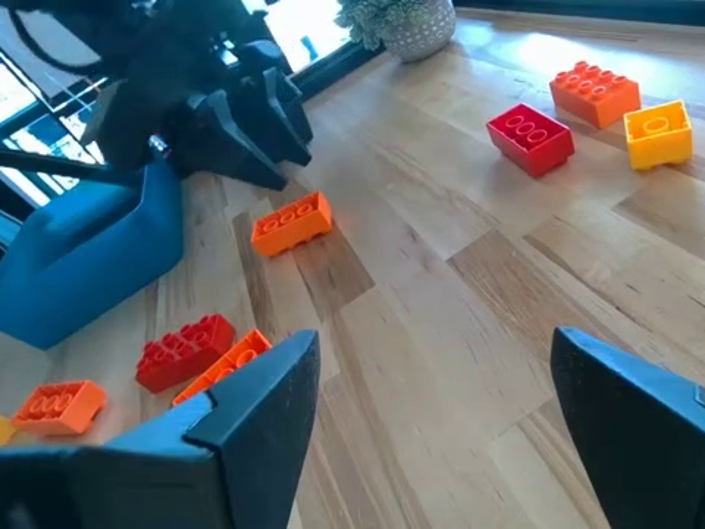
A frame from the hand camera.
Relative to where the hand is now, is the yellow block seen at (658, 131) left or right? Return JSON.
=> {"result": "right"}
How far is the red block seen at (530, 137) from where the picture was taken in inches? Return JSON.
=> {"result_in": 12.8}
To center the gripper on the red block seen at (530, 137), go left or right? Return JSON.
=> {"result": "right"}
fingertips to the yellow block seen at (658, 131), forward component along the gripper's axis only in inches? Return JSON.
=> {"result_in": 7.2}
